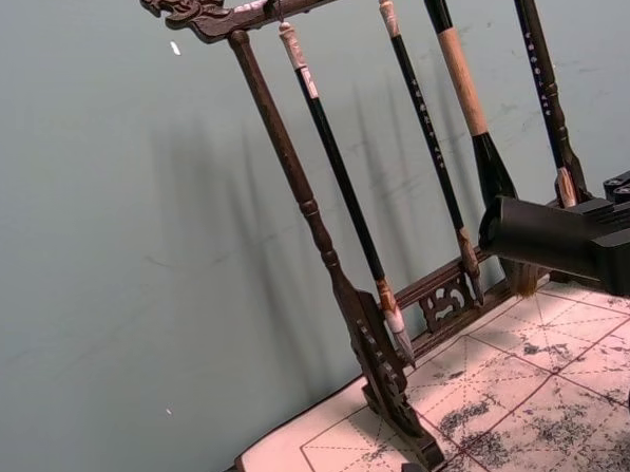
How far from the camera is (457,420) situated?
1.430 ft

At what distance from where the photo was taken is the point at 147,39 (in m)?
0.460

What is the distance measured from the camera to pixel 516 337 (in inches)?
19.76

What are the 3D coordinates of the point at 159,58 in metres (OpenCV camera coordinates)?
(-0.177, -0.203, 0.466)

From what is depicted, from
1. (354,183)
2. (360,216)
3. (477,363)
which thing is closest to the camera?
(360,216)

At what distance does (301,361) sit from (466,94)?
1.268 ft

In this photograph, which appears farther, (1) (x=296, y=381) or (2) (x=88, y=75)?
(1) (x=296, y=381)

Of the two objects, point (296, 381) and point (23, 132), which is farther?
point (296, 381)

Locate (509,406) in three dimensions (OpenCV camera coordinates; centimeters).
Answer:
(19.8, 17.3, 42.6)

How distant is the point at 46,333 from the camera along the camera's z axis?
0.452 m

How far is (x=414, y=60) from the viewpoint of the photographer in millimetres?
566

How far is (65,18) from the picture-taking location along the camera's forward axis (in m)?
0.430

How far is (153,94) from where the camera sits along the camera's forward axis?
46.8 cm

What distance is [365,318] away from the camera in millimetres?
388

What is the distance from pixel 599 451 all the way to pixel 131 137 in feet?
1.791

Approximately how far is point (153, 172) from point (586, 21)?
0.704m

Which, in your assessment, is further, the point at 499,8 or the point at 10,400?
the point at 499,8

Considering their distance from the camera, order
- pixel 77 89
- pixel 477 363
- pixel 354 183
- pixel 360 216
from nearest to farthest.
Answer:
pixel 360 216, pixel 77 89, pixel 477 363, pixel 354 183

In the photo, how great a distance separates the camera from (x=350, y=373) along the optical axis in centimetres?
59.0

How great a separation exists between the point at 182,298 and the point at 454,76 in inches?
15.43

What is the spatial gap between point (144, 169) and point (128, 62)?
0.391 ft

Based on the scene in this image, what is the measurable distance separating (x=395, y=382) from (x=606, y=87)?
64.4 cm

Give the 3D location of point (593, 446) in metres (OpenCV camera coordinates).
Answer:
(0.239, 0.180, 0.360)
